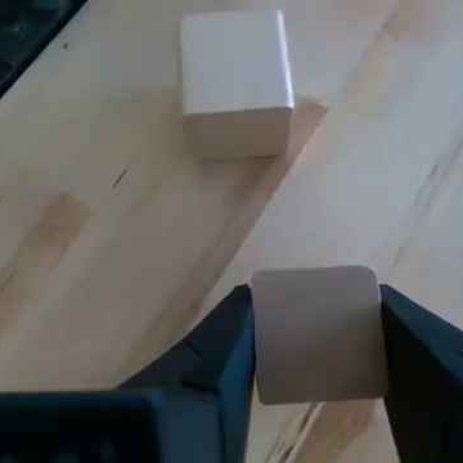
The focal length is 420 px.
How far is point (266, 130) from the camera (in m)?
0.119
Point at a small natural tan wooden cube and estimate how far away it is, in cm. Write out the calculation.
Location: (234, 66)
Edge pixels: (180, 86), (291, 83)
Span in the image = sqrt((291 - 180)^2 + (86 - 83)^2) = 111 px
Physical span ≈ 2.9 cm
Depth = focal length * physical span / span in the image = 420 * 2.9 / 111 = 11.0 cm
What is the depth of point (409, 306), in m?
0.092
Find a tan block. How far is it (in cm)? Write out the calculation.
Location: (318, 314)
Edge pixels: (316, 269), (322, 400)
Span in the image = sqrt((322 - 316)^2 + (400 - 269)^2) = 131 px
Physical span ≈ 2.8 cm
Depth = focal length * physical span / span in the image = 420 * 2.8 / 131 = 9.0 cm
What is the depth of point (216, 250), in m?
0.125
